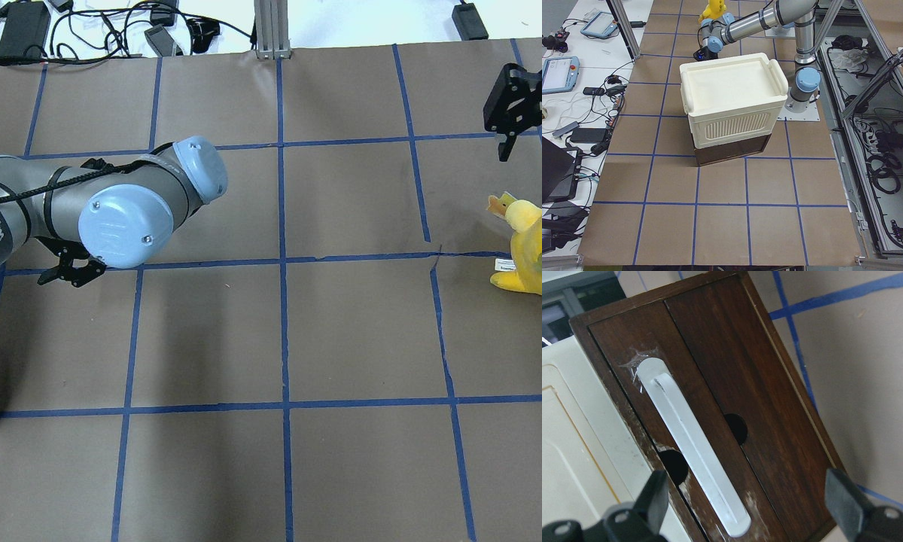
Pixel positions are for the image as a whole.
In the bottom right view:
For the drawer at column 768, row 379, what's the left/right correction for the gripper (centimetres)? right by 3.3 cm
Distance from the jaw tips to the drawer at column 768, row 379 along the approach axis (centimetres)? 16.5 cm
